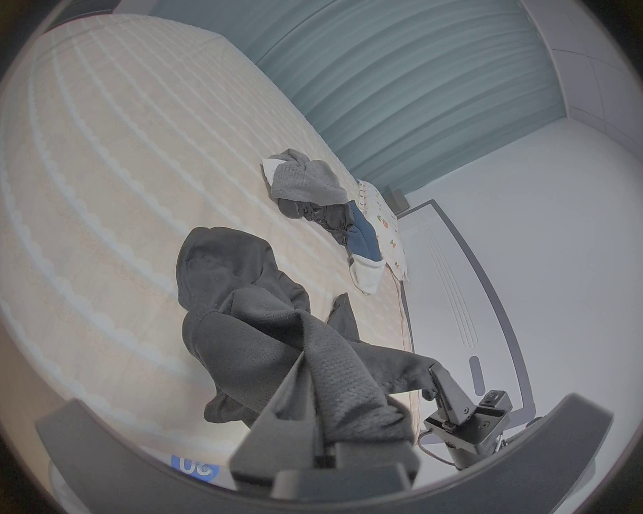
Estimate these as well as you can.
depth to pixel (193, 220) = 22.3 centimetres
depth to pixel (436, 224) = 108.0 centimetres
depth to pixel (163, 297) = 15.9 centimetres
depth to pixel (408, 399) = 51.3 centimetres
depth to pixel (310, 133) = 88.2 centimetres
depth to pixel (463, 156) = 122.4 centimetres
